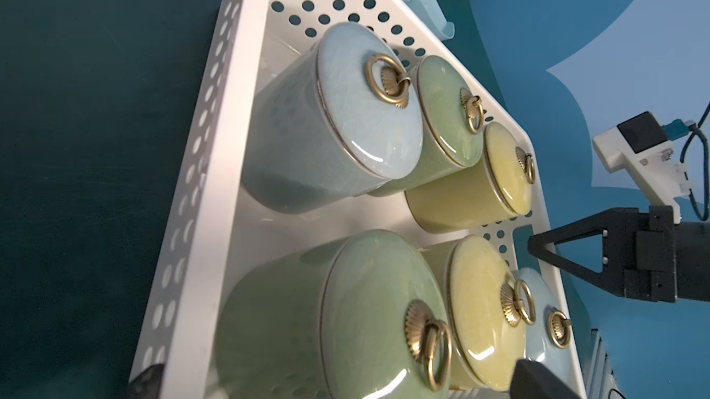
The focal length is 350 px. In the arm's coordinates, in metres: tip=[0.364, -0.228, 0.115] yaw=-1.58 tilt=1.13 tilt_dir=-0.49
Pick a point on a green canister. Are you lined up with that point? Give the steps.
Green canister: pixel (352, 367)
Spot straight below the gripper: (192, 363)
Offset right in the image: about 0.018 m
Offset up in the image: about -0.001 m
Image right, in the arm's axes = (cos(yaw), sin(yaw)) = (cos(-1.58), sin(-1.58)) = (-0.009, -1.000)
Image up, in the arm's axes = (-sin(yaw), cos(yaw)) = (1.000, -0.009)
Move = offset right * image right + offset up * image up = 0.018 * (-0.009, -1.000) + (-0.001) * (1.000, -0.009) = (-0.001, -0.018) m
Target = tip + move = (0.364, -0.228) + (-0.001, -0.018) = (0.363, -0.246) m
Length of the move = sqrt((-0.001)^2 + (-0.018)^2) = 0.018 m
Lined up (within 0.02 m)? 0.018 < 0.02, so yes
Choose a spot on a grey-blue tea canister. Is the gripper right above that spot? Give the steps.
Grey-blue tea canister: pixel (334, 141)
Spot straight below the gripper: (192, 363)
Offset right in the image: about 0.010 m
Offset up in the image: about 0.079 m
Image right, in the arm's axes = (cos(yaw), sin(yaw)) = (cos(-1.58), sin(-1.58)) = (-0.009, -1.000)
Image up, in the arm's axes = (-sin(yaw), cos(yaw)) = (1.000, -0.009)
Move = offset right * image right + offset up * image up = 0.010 * (-0.009, -1.000) + 0.079 * (1.000, -0.009) = (0.079, -0.011) m
Target = tip + move = (0.364, -0.228) + (0.079, -0.011) = (0.443, -0.239) m
Length of the move = sqrt(0.079^2 + (-0.011)^2) = 0.080 m
Lined up (within 0.02 m)? 0.080 >= 0.02, so no
